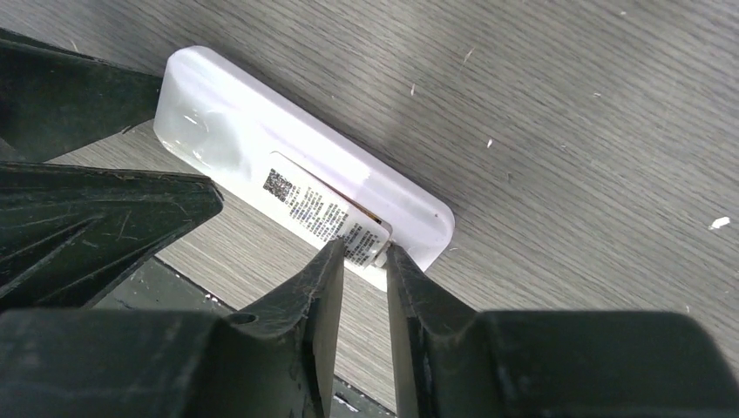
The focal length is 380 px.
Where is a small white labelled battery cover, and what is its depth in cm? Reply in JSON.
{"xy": [232, 128], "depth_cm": 14.8}
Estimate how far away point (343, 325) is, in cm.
21.2
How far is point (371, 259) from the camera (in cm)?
15.0
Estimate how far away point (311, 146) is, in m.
0.145
